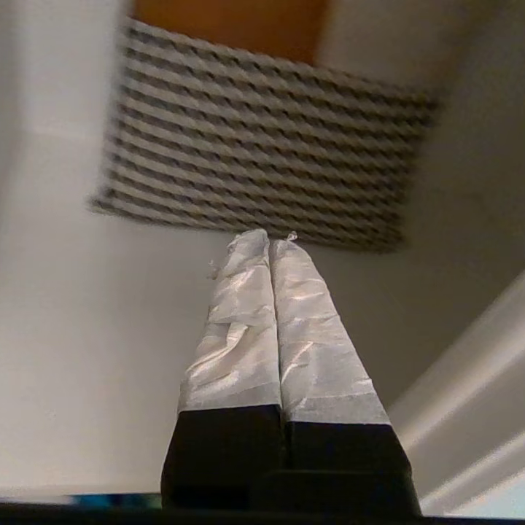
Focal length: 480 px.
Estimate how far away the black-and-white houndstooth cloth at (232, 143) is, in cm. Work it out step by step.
Actual size ~ 44.3 cm
Edge pixels: (114, 114), (409, 186)
Apparent size = sqrt((409 - 114)**2 + (186 - 114)**2) = 304 px
Distance from the camera = focal length * actual size / apparent size = 480 * 44.3 / 304 = 69.9 cm
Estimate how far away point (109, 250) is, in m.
0.594
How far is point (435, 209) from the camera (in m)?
0.842
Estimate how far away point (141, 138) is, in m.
0.653
